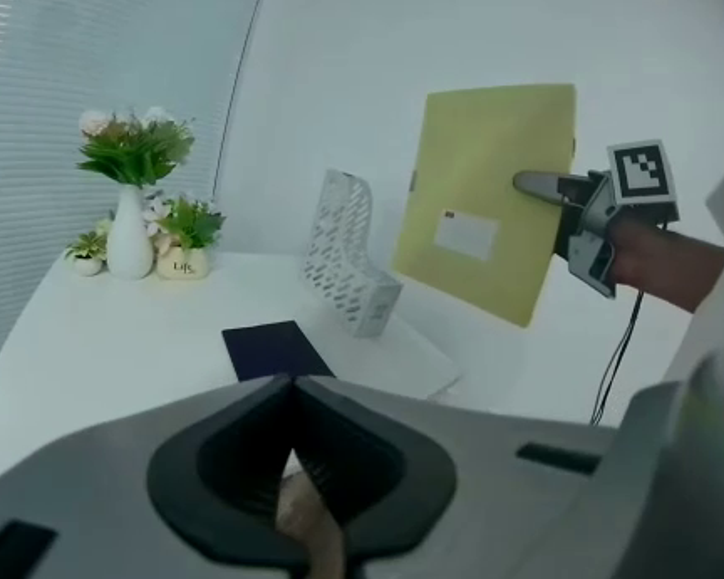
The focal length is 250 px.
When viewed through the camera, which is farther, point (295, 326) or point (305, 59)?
point (305, 59)

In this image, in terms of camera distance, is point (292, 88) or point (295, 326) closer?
point (295, 326)

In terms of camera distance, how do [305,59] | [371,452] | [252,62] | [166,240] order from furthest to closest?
1. [305,59]
2. [252,62]
3. [166,240]
4. [371,452]

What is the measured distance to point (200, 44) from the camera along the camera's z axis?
506 mm

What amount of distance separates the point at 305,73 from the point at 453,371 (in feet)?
4.235

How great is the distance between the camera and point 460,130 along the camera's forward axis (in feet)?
1.157

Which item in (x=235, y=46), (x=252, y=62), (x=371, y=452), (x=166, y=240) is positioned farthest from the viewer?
(x=252, y=62)

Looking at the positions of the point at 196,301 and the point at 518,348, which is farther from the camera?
the point at 518,348

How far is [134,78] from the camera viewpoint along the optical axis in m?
0.392

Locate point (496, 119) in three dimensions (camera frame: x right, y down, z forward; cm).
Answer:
(21.1, -23.6, 31.9)

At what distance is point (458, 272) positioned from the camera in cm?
38.4

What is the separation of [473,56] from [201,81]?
3.117 ft

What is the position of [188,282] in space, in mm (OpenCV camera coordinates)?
(-374, -7, 467)

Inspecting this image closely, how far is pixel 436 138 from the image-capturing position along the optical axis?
14.88 inches

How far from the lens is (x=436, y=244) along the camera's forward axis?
1.323ft

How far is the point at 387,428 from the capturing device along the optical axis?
0.075 metres

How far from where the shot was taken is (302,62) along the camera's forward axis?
2.944ft

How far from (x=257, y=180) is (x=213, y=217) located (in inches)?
26.94

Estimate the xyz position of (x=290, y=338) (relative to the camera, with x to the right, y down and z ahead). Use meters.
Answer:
(-0.125, 0.090, 0.443)

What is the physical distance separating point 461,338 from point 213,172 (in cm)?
111.3

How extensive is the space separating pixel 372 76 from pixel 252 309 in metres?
0.970

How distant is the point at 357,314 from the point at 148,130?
0.566 meters

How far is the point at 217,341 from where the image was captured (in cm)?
37.0
